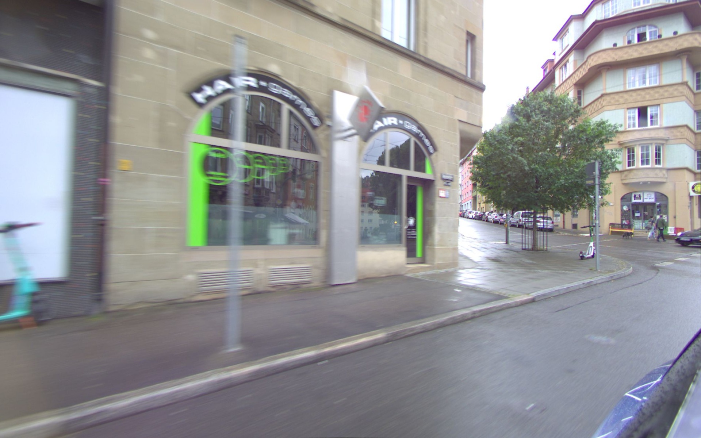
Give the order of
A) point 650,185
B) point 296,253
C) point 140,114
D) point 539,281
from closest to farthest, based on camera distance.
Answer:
point 140,114
point 296,253
point 539,281
point 650,185

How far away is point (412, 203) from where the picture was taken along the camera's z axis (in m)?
10.0

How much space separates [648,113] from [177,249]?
40.9 m

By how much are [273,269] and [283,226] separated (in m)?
0.78

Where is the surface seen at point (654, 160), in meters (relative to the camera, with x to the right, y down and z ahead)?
(23.82, -4.03, 27.99)

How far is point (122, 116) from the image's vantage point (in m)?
5.20

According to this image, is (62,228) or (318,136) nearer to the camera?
(62,228)

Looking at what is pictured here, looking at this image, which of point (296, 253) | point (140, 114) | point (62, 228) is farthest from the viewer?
point (296, 253)

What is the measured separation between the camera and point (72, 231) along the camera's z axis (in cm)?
481

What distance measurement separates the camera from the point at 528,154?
14097 millimetres

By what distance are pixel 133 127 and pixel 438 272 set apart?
7.02 m

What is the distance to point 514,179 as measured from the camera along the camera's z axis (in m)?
14.6

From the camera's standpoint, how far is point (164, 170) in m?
5.55

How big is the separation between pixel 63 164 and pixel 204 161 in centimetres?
677

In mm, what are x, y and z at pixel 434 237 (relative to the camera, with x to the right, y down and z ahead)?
(2329, 564, 9490)

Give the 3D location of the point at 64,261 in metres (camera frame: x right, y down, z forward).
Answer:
(-3.71, 0.59, 4.77)

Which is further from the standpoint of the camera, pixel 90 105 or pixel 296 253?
pixel 296 253

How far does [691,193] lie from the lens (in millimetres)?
27198

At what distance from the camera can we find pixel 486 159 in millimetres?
15862

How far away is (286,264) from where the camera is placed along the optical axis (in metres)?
6.78

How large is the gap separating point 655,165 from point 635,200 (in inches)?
115

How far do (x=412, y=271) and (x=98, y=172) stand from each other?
6.62m

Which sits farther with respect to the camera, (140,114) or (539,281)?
(539,281)
